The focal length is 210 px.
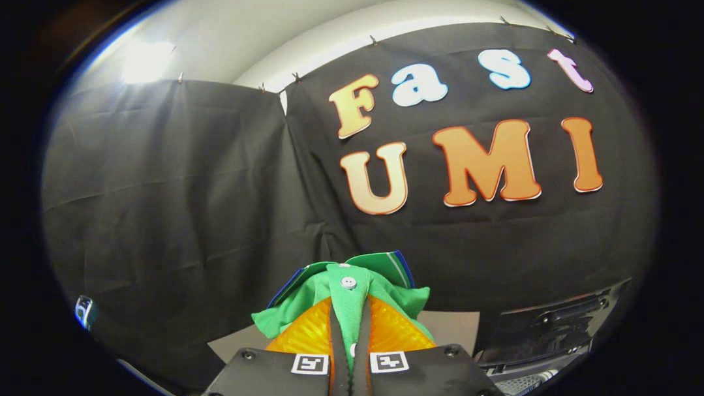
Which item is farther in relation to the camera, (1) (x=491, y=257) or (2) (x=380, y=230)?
(2) (x=380, y=230)

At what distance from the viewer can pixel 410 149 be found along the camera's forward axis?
2.767ft

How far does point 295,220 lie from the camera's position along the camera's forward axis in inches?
41.55

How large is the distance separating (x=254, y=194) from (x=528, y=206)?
3.775 feet

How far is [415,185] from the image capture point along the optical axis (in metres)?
0.845

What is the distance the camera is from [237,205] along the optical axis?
2.814 ft

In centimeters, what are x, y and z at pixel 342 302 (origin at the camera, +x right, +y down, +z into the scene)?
(-0.6, 7.3, 11.7)

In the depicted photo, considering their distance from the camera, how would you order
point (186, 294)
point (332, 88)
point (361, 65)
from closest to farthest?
point (186, 294) → point (361, 65) → point (332, 88)

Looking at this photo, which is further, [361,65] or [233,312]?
[361,65]

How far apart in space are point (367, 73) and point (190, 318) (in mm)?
1543

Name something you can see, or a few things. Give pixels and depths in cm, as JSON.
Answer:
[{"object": "green garment", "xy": [351, 293], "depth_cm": 12.6}]

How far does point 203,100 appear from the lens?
815 millimetres

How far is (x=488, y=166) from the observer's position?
655 mm

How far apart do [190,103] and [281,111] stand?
574 mm

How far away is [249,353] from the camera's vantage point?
5.7 centimetres

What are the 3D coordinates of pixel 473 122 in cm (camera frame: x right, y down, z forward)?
(46.2, -34.0, 67.7)

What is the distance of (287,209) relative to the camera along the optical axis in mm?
1039

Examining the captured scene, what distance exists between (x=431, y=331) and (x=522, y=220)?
0.607 metres
